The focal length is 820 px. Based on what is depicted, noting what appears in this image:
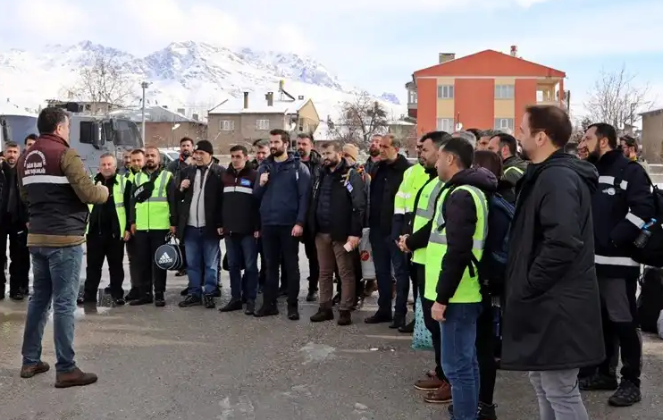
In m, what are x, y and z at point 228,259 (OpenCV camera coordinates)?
(-1.24, 0.59, 9.79)

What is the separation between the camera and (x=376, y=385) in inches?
254

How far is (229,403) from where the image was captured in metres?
5.91

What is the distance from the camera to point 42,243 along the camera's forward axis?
6.42m

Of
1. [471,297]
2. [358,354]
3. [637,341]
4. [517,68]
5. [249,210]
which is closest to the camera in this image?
[471,297]

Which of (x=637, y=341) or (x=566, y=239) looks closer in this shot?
(x=566, y=239)

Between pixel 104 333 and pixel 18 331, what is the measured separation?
3.00ft

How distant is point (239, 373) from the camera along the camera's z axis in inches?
265

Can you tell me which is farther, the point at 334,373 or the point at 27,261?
the point at 27,261

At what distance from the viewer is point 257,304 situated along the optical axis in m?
10.1

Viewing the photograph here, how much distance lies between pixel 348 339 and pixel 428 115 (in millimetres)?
66258

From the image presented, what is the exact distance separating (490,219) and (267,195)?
15.6 feet

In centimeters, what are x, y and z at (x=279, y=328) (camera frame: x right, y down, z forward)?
(-55, 125, 865)

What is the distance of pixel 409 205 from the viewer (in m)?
8.16

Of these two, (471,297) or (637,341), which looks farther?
(637,341)

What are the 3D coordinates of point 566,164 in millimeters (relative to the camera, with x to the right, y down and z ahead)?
(1208, -232, 4223)

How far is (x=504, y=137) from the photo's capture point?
25.4 ft

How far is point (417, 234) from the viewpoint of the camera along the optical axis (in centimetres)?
644

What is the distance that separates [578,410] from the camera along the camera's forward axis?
13.9ft

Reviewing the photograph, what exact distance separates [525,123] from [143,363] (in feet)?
13.7

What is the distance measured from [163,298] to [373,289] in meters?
2.77

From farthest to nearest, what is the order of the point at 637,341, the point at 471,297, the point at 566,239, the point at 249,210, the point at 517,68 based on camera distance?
1. the point at 517,68
2. the point at 249,210
3. the point at 637,341
4. the point at 471,297
5. the point at 566,239

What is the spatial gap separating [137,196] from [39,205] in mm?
3787
